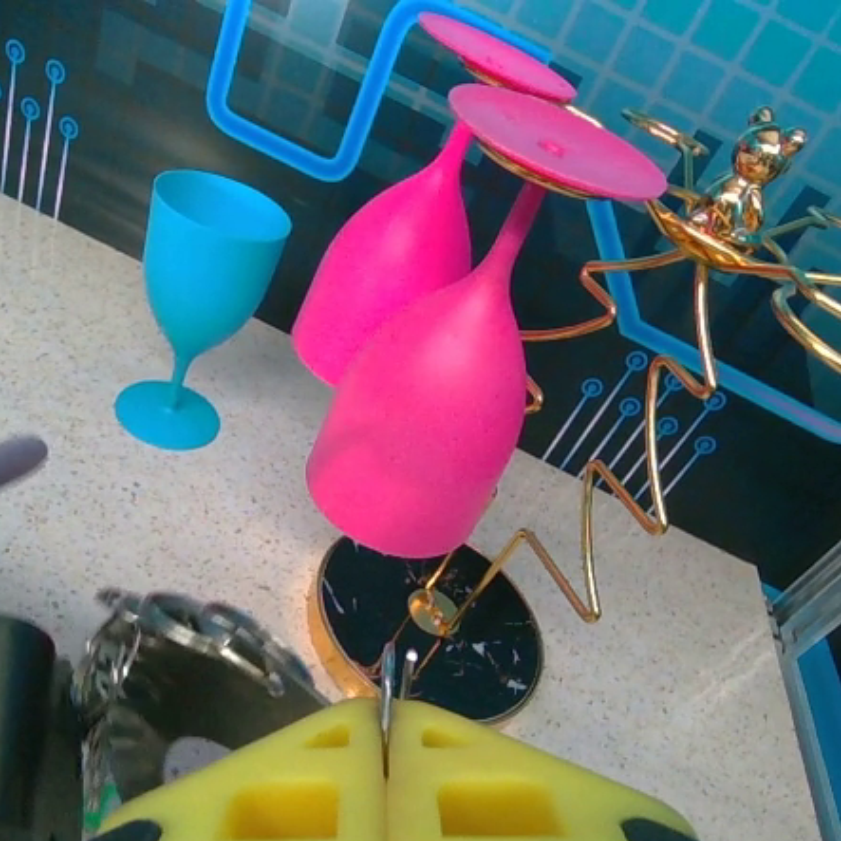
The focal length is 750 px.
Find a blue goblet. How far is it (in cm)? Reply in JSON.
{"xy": [198, 247], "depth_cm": 41.4}
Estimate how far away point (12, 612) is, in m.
0.382
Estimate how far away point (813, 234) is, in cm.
53.4
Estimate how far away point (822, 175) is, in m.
0.512
